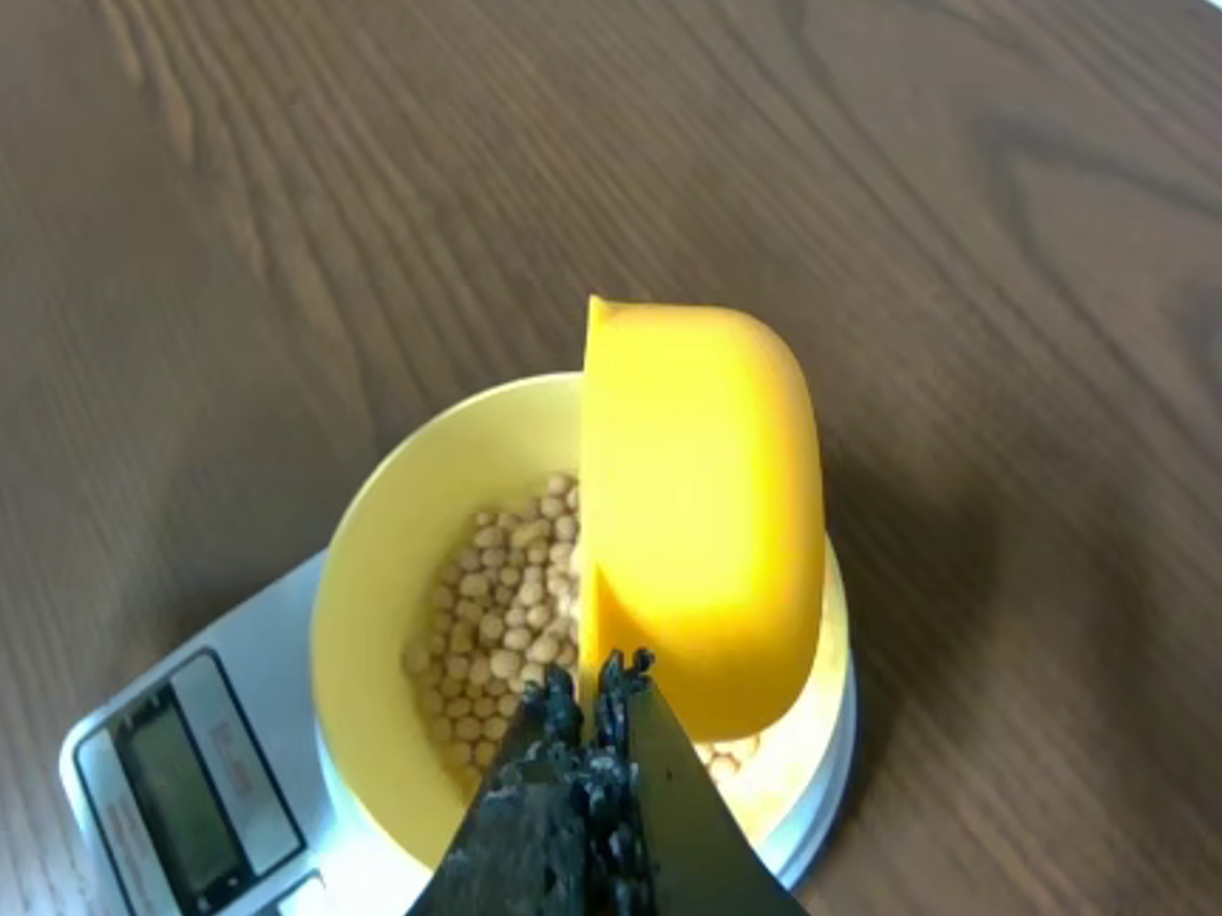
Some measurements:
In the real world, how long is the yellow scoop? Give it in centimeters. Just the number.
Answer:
5.6
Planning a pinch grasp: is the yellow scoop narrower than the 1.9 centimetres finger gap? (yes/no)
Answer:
no
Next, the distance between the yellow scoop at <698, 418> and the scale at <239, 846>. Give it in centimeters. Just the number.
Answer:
21.4
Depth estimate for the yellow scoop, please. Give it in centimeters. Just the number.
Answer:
11.7
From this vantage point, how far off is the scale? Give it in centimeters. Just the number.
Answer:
25.8
